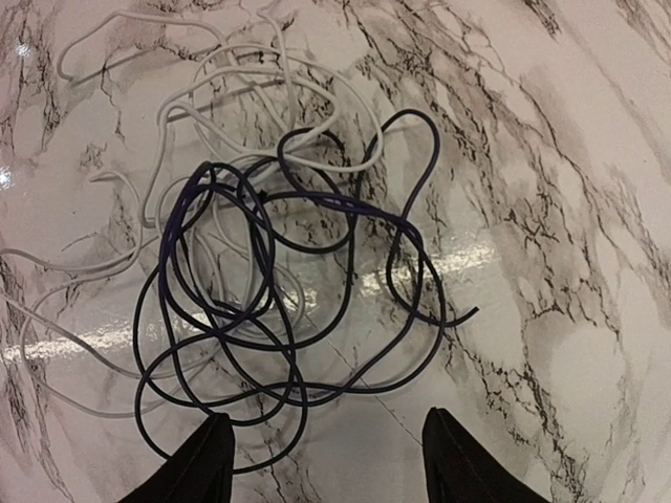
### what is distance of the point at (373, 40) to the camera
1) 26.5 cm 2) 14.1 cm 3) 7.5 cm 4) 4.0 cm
2

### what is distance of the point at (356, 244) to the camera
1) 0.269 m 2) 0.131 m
2

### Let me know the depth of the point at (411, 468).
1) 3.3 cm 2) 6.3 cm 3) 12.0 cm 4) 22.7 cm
3

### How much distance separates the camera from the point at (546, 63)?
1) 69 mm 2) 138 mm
2

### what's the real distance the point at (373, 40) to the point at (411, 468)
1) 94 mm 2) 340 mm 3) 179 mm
3

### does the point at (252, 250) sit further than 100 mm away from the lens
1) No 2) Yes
2

